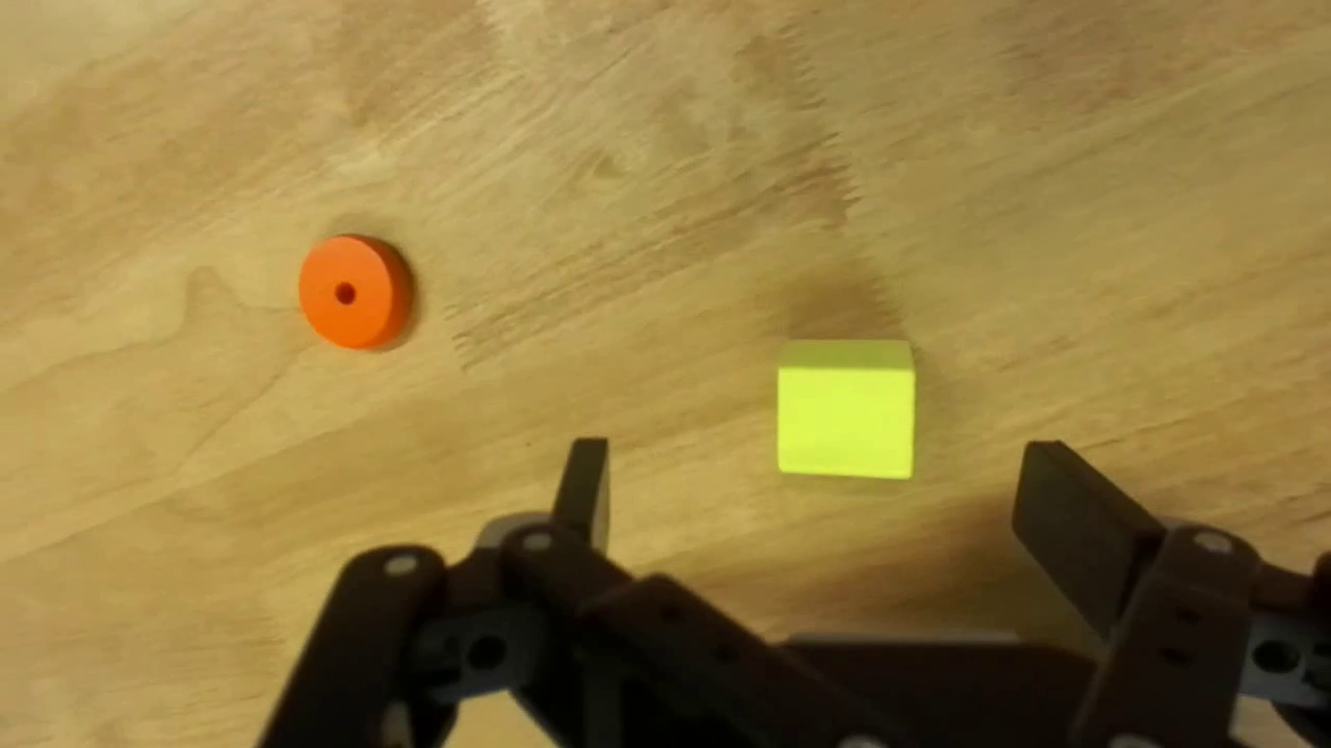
In this image, the depth of the orange-red disc located at (354, 271) is roughly 0.244 m.
Relative to the camera, the yellow-green cube located at (843, 377) sits at a depth of 0.193 m.
The breadth of the orange-red disc located at (354, 271) is about 0.038 m.
